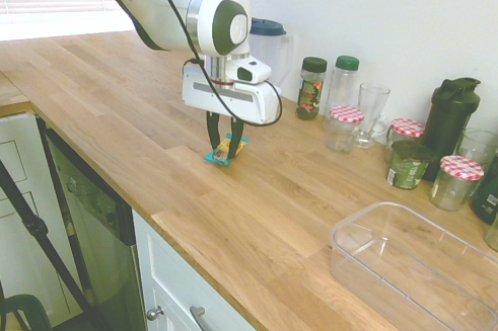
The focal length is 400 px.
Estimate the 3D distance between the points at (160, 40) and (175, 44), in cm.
2.7
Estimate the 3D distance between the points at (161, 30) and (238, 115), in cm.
21.5
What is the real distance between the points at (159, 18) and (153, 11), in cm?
1.3
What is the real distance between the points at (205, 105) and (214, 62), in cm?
10.7
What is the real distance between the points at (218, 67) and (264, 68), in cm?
8.6
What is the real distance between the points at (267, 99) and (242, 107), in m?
0.05
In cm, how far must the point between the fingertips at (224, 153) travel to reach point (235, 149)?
3.2
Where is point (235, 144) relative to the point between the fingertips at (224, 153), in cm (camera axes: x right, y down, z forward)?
2.7, -1.4, -3.1
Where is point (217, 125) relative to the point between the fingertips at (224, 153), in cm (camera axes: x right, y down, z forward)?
-1.2, -5.6, -3.0
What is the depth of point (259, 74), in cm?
73.2
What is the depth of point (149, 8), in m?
0.63
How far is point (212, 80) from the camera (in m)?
0.78
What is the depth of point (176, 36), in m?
0.65
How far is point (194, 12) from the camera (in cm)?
61.9
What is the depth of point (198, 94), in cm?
82.0
